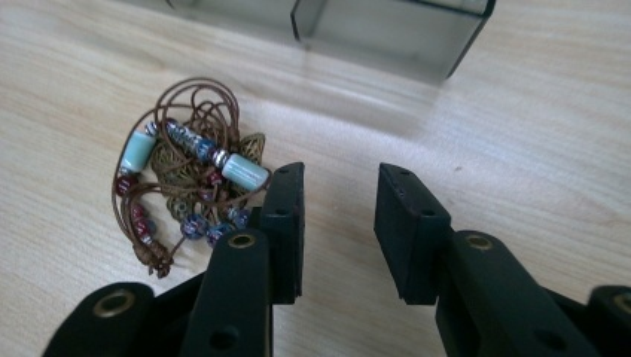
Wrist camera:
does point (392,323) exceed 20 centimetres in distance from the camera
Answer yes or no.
No.
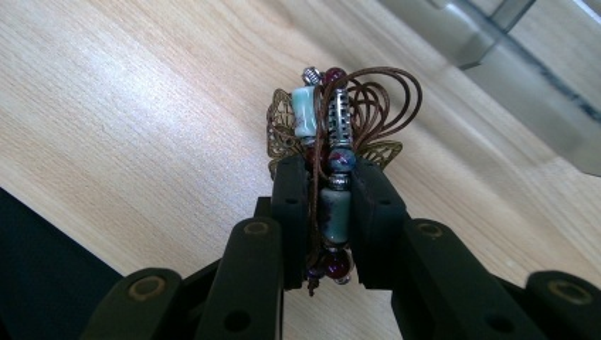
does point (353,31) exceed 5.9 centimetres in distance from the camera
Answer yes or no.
Yes.
